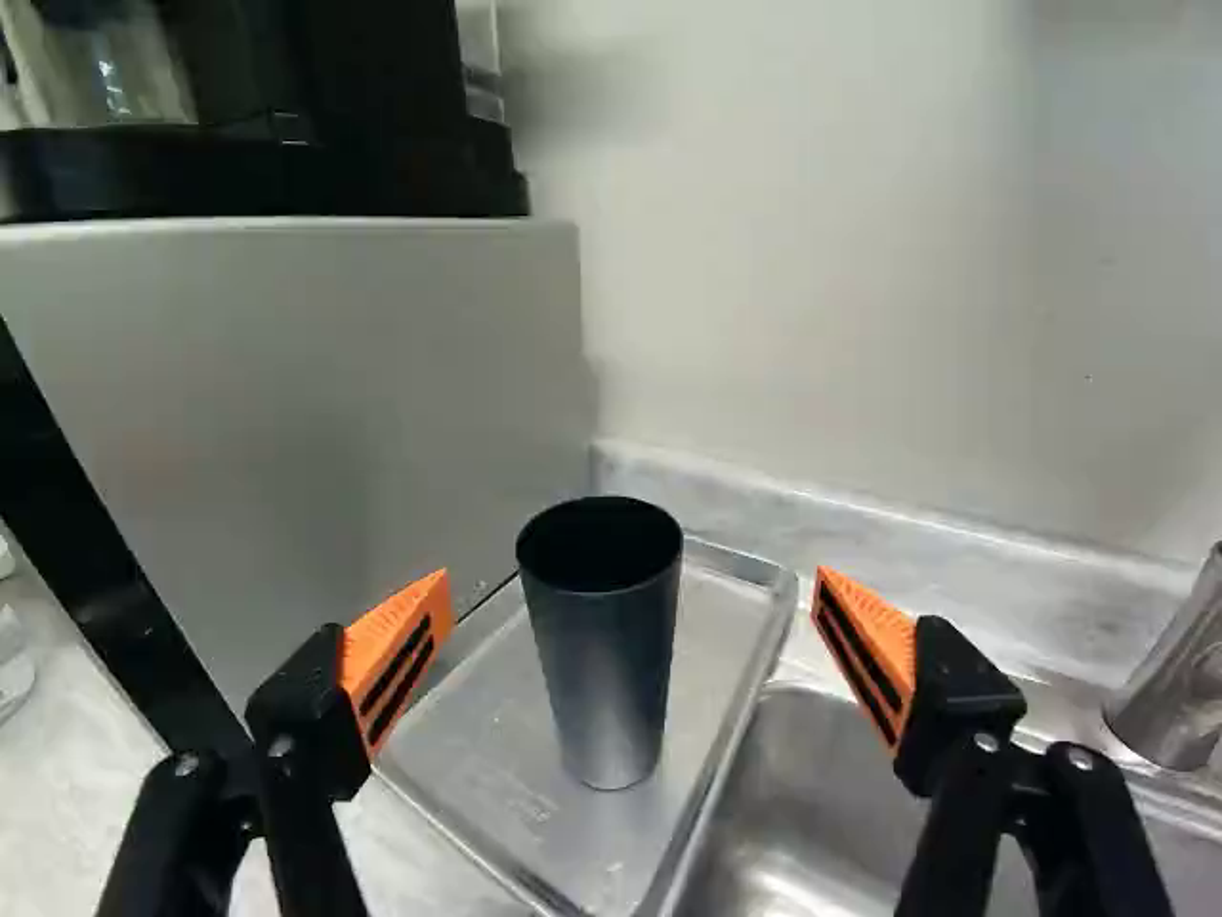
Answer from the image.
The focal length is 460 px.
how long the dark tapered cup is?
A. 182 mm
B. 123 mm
A.
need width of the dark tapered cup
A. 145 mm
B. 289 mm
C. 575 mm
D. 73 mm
D.
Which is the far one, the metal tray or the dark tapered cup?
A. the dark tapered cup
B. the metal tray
B.
